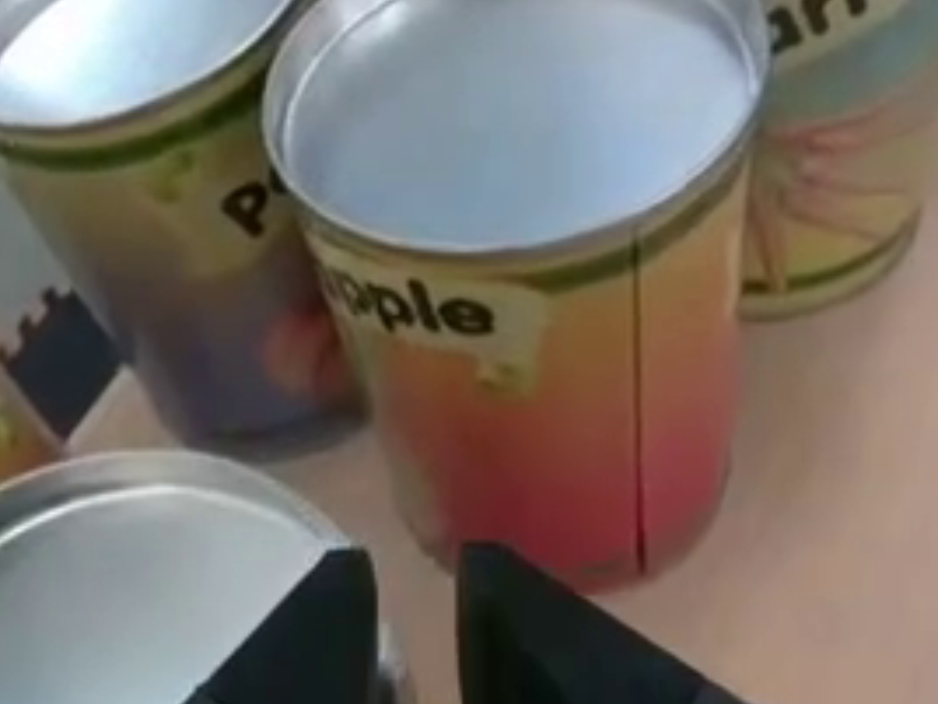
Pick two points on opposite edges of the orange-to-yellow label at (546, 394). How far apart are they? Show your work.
Physical size ≈ 5.5 cm
Edges: (376, 422), (736, 363)
Apparent size = √((736 - 376)² + (422 - 363)²) = 365 px
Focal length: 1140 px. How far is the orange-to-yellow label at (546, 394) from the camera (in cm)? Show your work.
Depth = focal length × physical size / apparent size = 1140 × 5.5 / 365 = 17.2 cm
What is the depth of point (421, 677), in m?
0.203
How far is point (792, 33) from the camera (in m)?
0.173
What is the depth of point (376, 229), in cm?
14.2
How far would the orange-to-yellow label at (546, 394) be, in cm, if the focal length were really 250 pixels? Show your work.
Depth = focal length × physical size / apparent size = 250 × 5.5 / 365 = 3.8 cm
